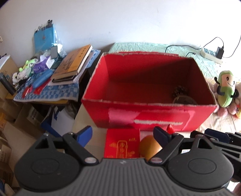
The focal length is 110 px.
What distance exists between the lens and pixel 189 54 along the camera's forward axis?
0.547m

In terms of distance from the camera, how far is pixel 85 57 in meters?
0.553

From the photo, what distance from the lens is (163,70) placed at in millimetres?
358

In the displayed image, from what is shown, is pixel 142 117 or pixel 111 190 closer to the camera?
pixel 111 190

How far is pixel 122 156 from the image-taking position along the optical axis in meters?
0.229

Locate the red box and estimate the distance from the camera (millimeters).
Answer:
[144, 112], 222 millimeters

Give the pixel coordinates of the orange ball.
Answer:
[148,147]

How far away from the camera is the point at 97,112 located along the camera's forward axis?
24.7cm

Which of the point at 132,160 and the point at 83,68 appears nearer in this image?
the point at 132,160

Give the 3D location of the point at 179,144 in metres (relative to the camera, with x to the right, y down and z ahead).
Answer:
(0.044, 0.035, 0.077)

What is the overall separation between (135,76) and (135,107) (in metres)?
0.212

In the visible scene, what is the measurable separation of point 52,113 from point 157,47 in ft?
3.212

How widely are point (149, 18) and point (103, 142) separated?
2.194ft

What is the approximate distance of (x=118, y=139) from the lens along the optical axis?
0.254 m

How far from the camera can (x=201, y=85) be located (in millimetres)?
256

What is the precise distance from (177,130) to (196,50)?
60.2cm

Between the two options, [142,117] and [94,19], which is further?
[94,19]

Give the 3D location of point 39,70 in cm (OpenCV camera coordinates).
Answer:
(-59.8, -21.1, 60.2)

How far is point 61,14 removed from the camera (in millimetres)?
508
